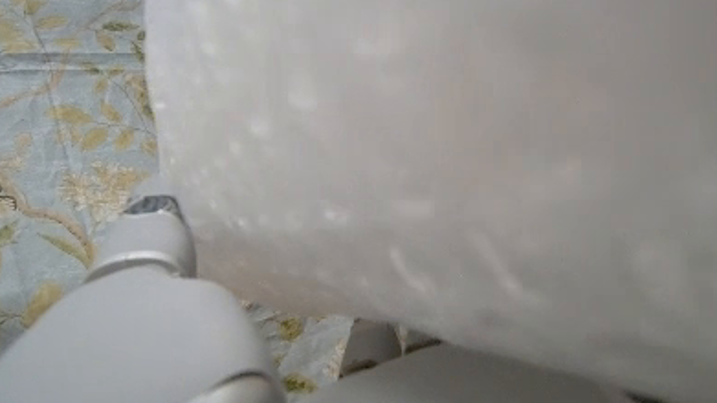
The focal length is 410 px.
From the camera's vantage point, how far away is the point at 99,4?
21.35 inches

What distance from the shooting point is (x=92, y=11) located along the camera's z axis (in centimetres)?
53.3

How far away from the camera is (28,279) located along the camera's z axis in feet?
1.211

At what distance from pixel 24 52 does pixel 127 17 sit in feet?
0.416

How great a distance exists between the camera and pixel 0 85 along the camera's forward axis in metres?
0.445

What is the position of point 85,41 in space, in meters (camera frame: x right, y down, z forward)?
(-0.324, -0.172, 0.513)

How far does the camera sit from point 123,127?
48.9 cm

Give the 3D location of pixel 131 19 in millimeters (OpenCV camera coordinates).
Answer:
(-292, -212, 557)

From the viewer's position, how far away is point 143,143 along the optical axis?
489 mm

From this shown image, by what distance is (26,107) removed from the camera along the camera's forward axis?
1.471 ft

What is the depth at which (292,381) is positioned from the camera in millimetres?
475
